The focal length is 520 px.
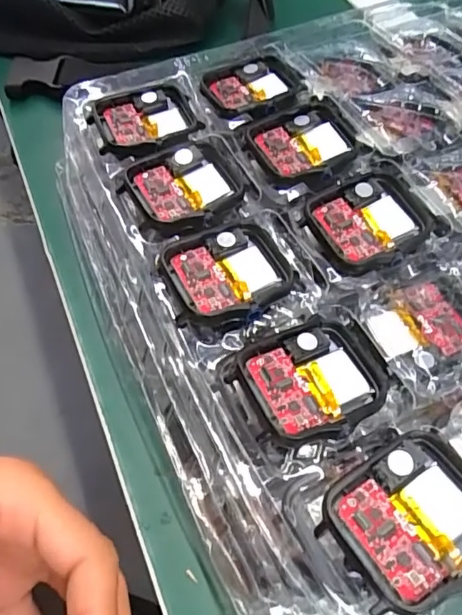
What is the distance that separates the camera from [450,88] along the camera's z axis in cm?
26.2

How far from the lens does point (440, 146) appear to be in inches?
9.27

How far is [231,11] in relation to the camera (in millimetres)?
412

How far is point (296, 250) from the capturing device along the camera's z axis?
20.7 cm

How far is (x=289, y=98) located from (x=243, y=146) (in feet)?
0.12

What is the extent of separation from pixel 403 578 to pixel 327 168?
0.16 meters

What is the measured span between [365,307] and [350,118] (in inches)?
3.93

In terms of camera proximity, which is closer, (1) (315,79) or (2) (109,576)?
(2) (109,576)

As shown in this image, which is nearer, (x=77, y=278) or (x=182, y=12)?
(x=77, y=278)

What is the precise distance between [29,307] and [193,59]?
41.47 inches

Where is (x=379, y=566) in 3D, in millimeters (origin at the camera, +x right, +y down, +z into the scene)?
(39, 69, 138)

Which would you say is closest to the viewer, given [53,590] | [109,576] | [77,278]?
[109,576]

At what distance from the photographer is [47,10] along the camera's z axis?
379mm

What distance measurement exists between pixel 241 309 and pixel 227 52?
0.16 meters

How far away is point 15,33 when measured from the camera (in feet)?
1.29

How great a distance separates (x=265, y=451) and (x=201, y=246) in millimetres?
80

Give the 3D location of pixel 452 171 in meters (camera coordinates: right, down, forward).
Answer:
(0.099, -0.061, 0.231)

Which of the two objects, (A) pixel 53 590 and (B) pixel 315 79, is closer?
(A) pixel 53 590

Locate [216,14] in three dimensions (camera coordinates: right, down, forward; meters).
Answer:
(-0.011, -0.233, 0.411)

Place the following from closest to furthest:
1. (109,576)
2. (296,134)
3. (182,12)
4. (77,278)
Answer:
1. (109,576)
2. (296,134)
3. (77,278)
4. (182,12)

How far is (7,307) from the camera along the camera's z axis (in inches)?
47.20

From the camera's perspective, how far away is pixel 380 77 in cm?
26.5

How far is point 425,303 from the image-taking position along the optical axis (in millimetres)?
197
